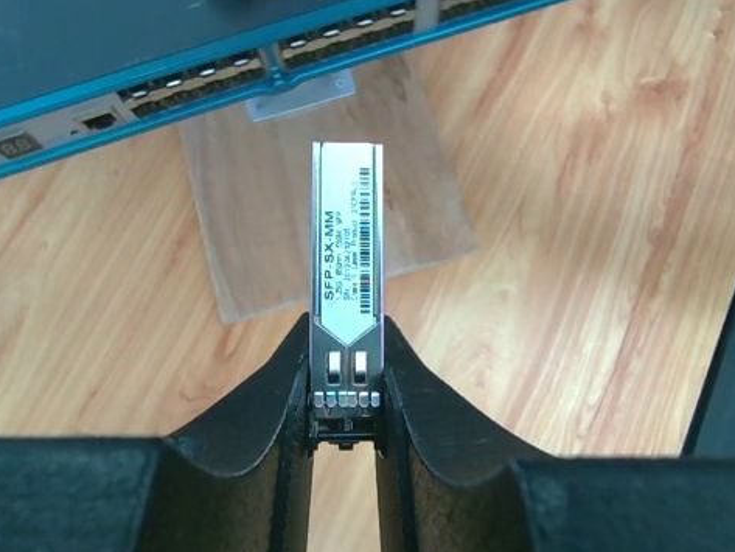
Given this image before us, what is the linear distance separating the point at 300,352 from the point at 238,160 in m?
0.440

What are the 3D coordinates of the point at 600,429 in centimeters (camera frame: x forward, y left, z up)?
(48.4, -18.3, -12.0)

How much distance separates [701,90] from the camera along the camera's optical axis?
55.3 cm

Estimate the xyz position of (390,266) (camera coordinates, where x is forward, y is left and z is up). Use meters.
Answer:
(0.506, -0.019, 0.008)

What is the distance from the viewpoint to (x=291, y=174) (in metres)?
0.527

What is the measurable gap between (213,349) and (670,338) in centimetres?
37.5

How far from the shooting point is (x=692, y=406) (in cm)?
48.6

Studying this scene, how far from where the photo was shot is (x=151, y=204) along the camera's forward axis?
1.759ft

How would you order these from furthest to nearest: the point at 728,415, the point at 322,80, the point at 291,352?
the point at 322,80
the point at 728,415
the point at 291,352

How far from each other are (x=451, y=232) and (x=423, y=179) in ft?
0.175

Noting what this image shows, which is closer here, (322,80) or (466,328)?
(466,328)

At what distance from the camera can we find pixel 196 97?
251mm

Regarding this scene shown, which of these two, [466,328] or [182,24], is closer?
[182,24]

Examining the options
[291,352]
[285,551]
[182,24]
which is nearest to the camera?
[285,551]

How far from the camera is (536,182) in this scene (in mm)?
535

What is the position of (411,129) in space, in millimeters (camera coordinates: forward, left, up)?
(537, -38, 130)

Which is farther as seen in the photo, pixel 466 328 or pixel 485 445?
pixel 466 328

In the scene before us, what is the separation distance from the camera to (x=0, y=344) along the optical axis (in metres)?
0.509

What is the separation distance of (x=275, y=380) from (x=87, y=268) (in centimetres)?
47.9

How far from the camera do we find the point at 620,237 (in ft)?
1.710

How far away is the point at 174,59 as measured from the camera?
222 millimetres

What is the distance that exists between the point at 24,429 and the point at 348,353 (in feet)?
1.579

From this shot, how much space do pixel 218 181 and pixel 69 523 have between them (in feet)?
1.701
